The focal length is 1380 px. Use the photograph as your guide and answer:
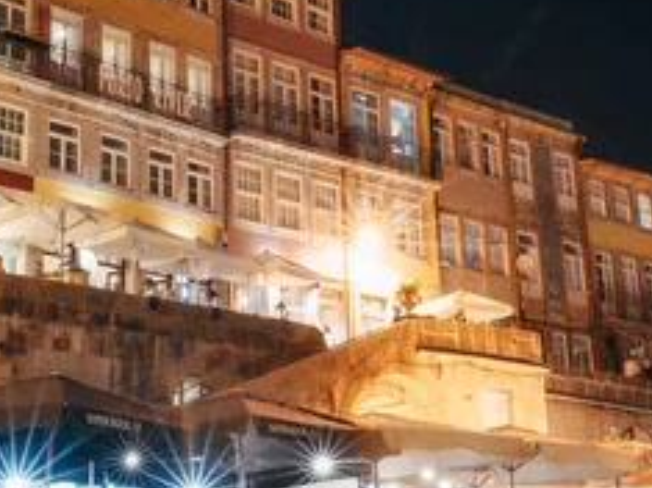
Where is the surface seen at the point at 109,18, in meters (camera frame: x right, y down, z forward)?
(-5.57, -5.83, 34.98)

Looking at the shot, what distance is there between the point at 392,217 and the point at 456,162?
4.37m

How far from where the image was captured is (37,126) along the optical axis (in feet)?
107

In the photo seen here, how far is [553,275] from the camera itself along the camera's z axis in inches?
1858

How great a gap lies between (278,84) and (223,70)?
2.12 meters

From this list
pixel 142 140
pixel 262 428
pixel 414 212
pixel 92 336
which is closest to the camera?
pixel 262 428

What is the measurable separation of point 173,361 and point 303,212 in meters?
9.53

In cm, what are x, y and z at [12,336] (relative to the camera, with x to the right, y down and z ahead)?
(-624, 186, 2708)

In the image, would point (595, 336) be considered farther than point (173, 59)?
Yes

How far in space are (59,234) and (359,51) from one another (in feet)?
45.8

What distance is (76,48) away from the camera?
33916 millimetres

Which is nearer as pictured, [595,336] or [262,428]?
[262,428]

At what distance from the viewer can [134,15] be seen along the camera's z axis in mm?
35611

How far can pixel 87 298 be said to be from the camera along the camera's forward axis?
2871 cm

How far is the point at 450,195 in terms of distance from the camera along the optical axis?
144ft

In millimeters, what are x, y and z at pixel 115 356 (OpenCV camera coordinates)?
(-4477, 2386, 29040)

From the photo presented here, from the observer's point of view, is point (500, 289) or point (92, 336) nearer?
point (92, 336)

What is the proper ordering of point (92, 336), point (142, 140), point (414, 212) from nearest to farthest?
point (92, 336) < point (142, 140) < point (414, 212)

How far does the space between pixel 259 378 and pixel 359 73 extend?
14856mm

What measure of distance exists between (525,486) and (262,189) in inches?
567

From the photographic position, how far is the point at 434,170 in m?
43.2

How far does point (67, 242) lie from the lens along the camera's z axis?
3137 cm

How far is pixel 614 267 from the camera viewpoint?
50.1 meters
